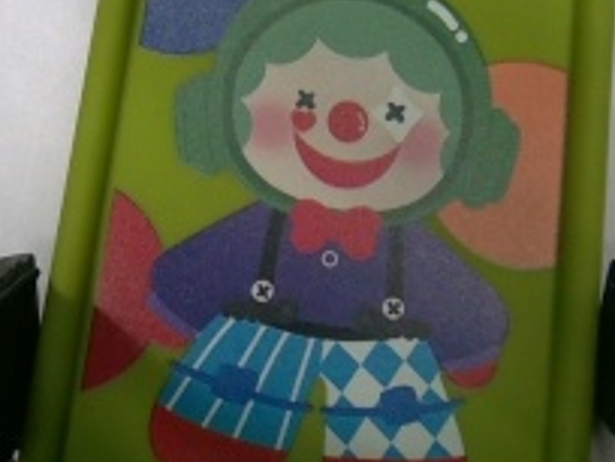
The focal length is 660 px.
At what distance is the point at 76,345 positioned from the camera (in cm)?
7.8

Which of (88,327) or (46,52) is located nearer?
(88,327)

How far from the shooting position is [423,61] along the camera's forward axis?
8.7 centimetres

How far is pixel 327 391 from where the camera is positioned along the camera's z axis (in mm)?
79

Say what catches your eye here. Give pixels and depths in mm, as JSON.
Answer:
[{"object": "green phone case", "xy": [336, 252], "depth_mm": 82}]

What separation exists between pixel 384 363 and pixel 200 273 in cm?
2.5

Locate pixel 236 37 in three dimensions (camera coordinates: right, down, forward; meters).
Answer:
(-0.009, -0.025, 0.086)

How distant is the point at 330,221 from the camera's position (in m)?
0.083

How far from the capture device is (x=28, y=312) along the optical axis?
0.256ft

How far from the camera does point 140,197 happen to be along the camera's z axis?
82 millimetres

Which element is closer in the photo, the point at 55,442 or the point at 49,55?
the point at 55,442

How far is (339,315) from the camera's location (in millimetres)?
81

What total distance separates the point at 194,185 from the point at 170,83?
0.014 meters

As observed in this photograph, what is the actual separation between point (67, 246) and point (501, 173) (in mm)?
55

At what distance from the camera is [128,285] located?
8.0 cm

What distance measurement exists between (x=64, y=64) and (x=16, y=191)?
0.022m

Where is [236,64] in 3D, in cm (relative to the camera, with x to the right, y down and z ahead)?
(-0.9, -2.2, 8.5)
